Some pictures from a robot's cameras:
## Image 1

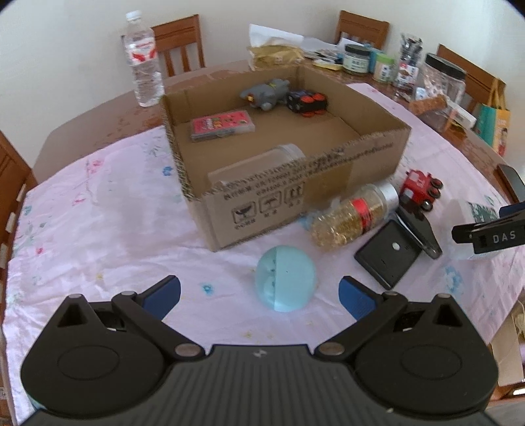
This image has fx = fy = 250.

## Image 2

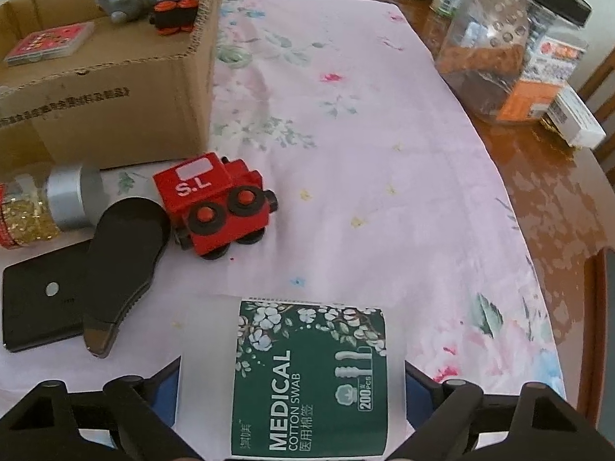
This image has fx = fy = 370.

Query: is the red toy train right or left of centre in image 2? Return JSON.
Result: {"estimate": "left"}
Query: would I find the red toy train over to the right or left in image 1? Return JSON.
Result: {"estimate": "right"}
